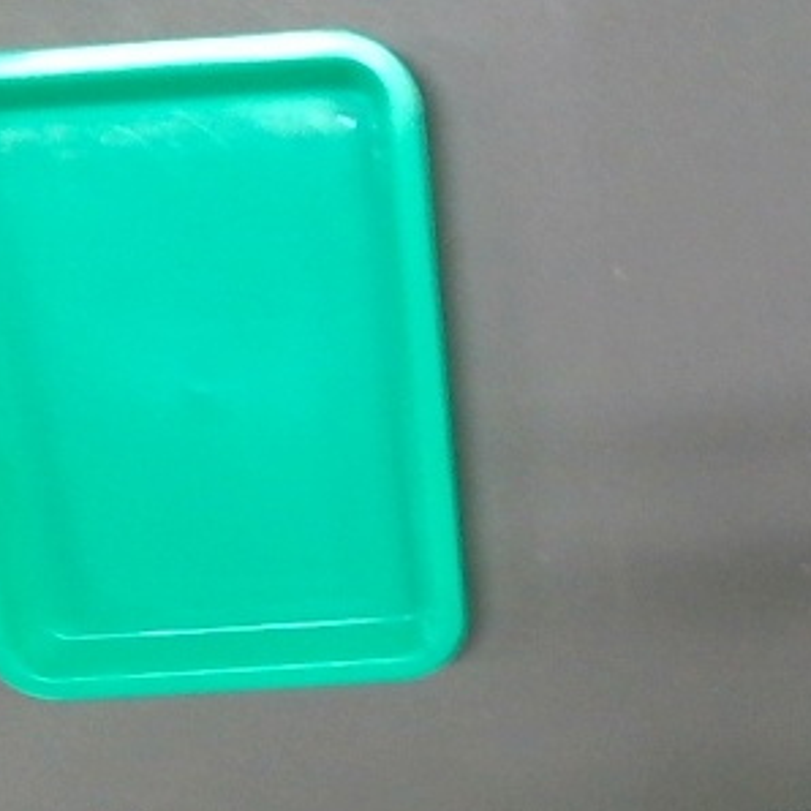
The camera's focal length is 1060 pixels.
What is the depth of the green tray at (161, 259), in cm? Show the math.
Actual size ~ 33.5 cm
Edge pixels: (136, 44), (187, 692)
Apparent size = sqrt((187 - 136)**2 + (692 - 44)**2) = 650 px
Distance = focal length * actual size / apparent size = 1060 * 33.5 / 650 = 54.6 cm
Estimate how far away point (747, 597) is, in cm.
59.8
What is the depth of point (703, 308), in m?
0.550
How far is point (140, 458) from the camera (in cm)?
57.0
